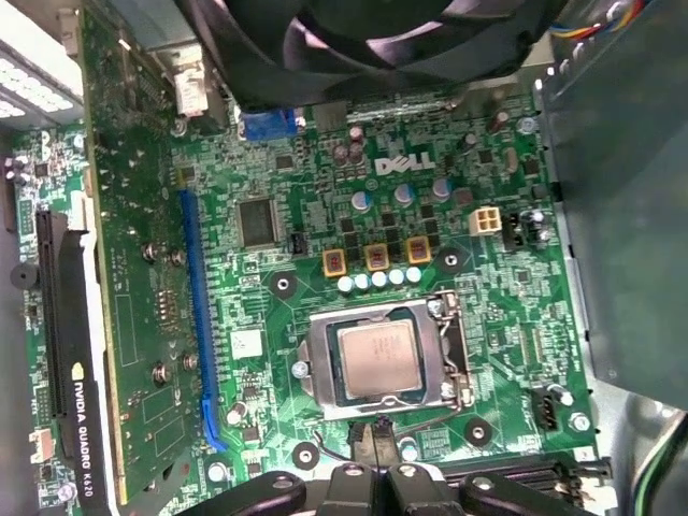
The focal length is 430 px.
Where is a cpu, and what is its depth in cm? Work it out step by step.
Pixel: (375, 358)
Opposite edges: (342, 364), (416, 353)
Apparent span = √((416 − 342)² + (364 − 353)²) = 75 px
Real span ≈ 3.2 cm
Distance from the camera = focal length × real span ÷ apparent span = 430 × 3.2 ÷ 75 = 18.3 cm
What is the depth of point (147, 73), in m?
0.164
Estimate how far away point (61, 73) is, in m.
0.161
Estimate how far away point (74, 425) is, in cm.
11.7
